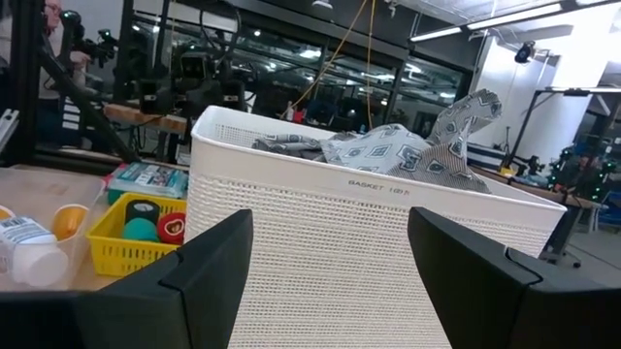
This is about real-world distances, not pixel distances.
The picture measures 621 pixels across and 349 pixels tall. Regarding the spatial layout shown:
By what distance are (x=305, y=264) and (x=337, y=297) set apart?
47 mm

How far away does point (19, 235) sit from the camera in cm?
33.3

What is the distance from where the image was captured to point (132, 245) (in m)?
0.364

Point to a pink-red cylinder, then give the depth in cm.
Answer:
[173, 228], 41.2 cm

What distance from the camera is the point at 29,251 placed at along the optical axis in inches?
12.55

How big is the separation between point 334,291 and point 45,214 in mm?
472

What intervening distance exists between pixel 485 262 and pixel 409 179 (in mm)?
183

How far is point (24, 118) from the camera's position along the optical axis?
0.616 metres

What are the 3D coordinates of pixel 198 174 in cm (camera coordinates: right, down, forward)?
(-7.5, 0.1, 21.6)

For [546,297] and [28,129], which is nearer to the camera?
[546,297]

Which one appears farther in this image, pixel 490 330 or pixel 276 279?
pixel 276 279

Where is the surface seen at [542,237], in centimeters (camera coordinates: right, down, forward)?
(22.4, 6.1, 29.9)

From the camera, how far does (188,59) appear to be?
0.567m

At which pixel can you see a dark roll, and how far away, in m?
(142, 207), 0.456 m

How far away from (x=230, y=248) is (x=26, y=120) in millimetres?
769

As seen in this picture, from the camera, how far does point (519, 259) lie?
0.069 meters

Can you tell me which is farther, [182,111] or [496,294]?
[182,111]

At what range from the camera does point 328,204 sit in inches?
9.46

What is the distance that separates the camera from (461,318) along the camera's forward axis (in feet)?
0.258
